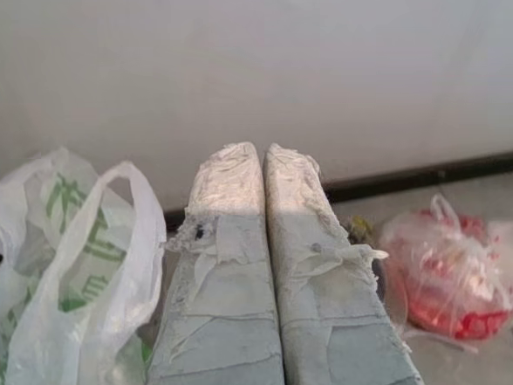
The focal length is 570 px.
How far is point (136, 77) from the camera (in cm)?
62.6
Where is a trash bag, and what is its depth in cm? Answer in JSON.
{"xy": [470, 271], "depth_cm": 69.3}
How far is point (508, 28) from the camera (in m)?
0.671
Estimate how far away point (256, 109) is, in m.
0.702
